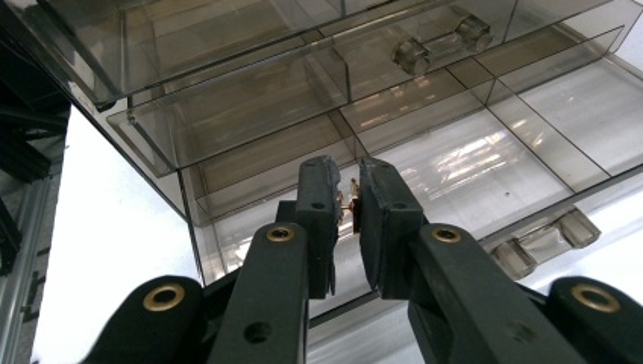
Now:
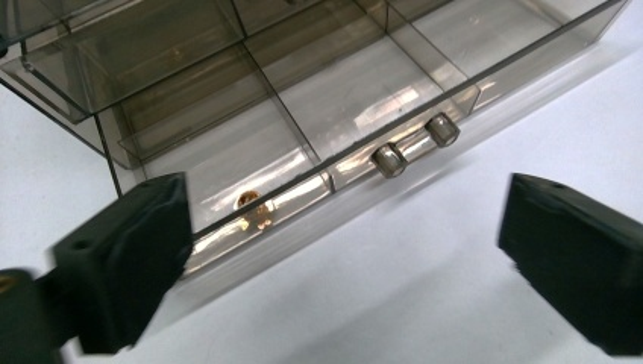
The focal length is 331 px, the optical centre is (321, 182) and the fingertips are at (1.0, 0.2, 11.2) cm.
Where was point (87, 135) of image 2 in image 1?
[167, 190]
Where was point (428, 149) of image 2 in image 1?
[561, 250]
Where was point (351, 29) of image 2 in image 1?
[448, 101]
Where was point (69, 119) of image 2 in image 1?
[154, 172]
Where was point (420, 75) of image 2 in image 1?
[527, 154]
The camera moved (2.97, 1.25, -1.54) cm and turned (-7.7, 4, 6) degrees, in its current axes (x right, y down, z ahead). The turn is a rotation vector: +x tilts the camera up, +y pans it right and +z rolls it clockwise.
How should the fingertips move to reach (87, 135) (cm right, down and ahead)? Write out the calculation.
Match in image 1: (167, 190)
Lens distortion: small
Without the rotation = (167, 190) rotated by (7.7, -4, -6) degrees = (137, 163)
Disparity in x = 137 − 87 = 50 px
Pixels from centre = 137 − 321 = -184 px
Depth = (focal length × move right − pixels from centre × move ahead) / disparity = (331 × 2.97 − (-184) × (-1.54)) / 50 = (983.07 − 283.36) / 50 = 699.71 / 50 = 14.0 cm
Right of the camera = (x − centre x) × depth / focal length = (87 − 321) × 14.0 / 331 = -9.9 cm
Down from the camera = (y − centre y) × depth / focal length = (135 − 182) × 14.0 / 331 = -2.0 cm
Offset = (right, down, depth) − fingertips = (-9.9, -2.0, 14.0) − (1.0, 0.2, 11.2) = (-10.9, -2.2, 2.8) cm
Between the fingers? no
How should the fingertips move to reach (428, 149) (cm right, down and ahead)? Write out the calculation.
Match in image 1: (561, 250)
Lens distortion: small
Without the rotation = (561, 250) rotated by (7.7, -4, -6) degrees = (528, 180)
Disparity in x = 528 − 428 = 100 px
Pixels from centre = 528 − 321 = 207 px
Depth = (focal length × move right − pixels from centre × move ahead) / disparity = (331 × 2.97 − 207 × (-1.54)) / 100 = (983.07 − (-318.78)) / 100 = 1301.85 / 100 = 13.0 cm
Right of the camera = (x − centre x) × depth / focal length = (428 − 321) × 13.0 / 331 = 4.2 cm
Down from the camera = (y − centre y) × depth / focal length = (149 − 182) × 13.0 / 331 = -1.3 cm
Offset = (right, down, depth) − fingertips = (4.2, -1.3, 13.0) − (1.0, 0.2, 11.2) = (3.2, -1.5, 1.8) cm
Between the fingers? no
